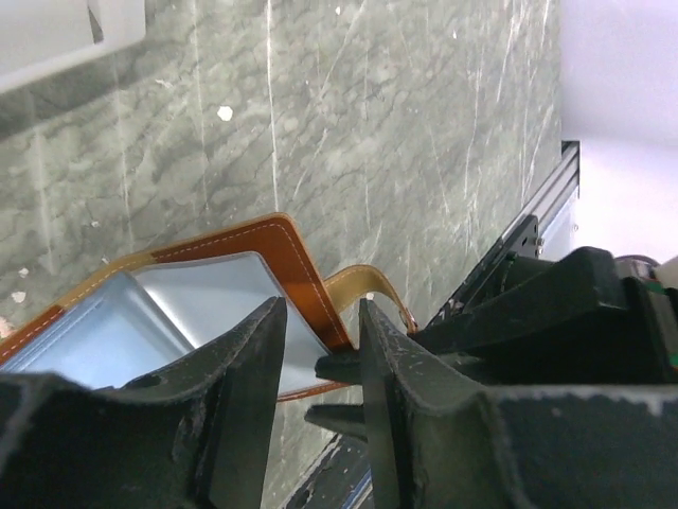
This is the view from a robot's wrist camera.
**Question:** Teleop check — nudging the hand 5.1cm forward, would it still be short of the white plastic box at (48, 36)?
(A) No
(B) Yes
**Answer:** A

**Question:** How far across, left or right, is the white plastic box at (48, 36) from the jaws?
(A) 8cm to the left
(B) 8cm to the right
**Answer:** A

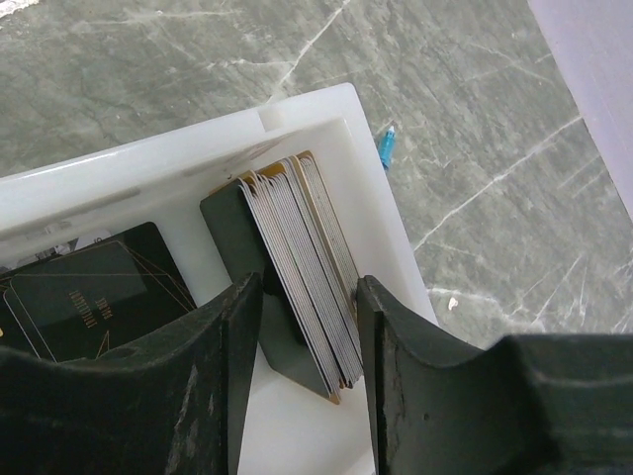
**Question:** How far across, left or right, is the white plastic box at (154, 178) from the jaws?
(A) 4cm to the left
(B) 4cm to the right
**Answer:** A

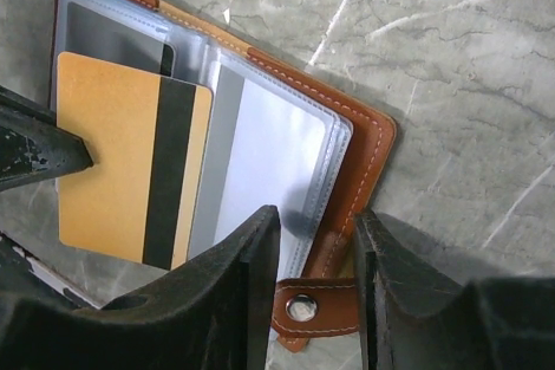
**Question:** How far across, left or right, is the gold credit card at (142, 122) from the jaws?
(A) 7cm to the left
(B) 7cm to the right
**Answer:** A

